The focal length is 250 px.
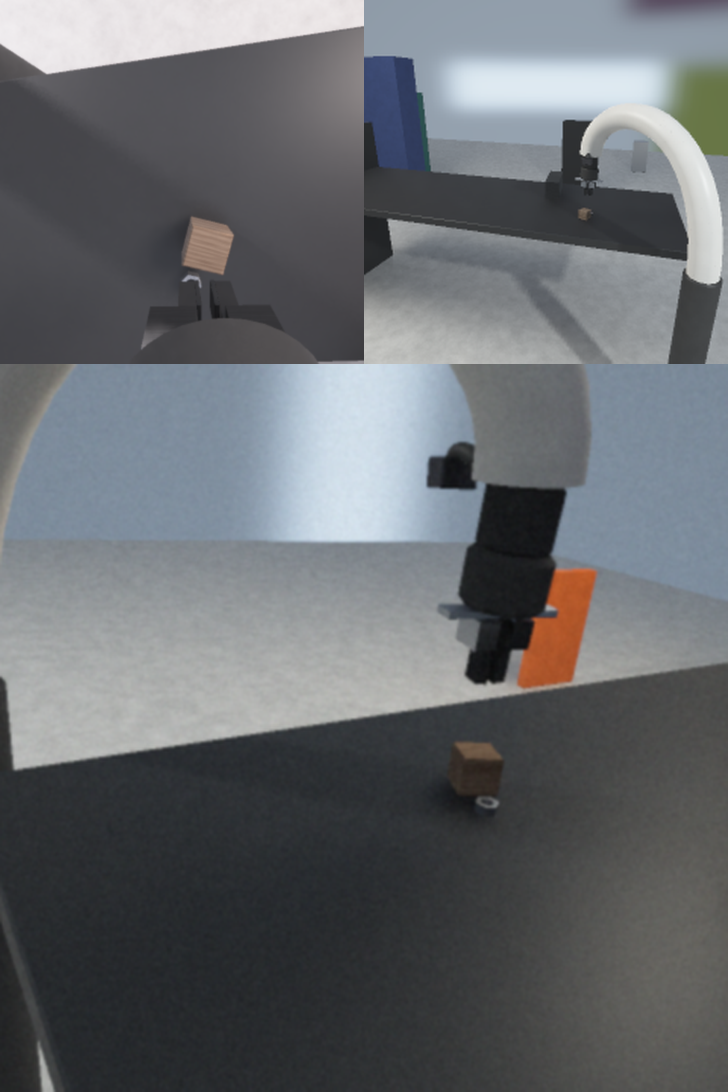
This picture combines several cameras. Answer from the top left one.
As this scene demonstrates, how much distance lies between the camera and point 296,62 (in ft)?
0.702

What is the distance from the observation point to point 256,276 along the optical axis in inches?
8.97

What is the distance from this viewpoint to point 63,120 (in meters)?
0.219

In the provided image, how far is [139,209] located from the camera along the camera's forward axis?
0.736 feet

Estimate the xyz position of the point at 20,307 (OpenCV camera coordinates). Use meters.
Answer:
(-0.146, 0.113, 0.232)

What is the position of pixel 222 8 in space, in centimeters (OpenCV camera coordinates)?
(12.5, -53.3, 78.9)

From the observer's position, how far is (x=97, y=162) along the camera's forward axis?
0.222 meters

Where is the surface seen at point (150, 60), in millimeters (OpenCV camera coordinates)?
(-26, -101, 215)

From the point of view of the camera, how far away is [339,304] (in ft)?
0.751

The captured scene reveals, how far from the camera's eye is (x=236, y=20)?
791 millimetres

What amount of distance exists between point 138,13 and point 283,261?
0.845m

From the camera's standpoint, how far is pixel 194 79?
0.708ft

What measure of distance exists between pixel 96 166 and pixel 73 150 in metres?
0.024

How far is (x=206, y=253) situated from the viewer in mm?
193
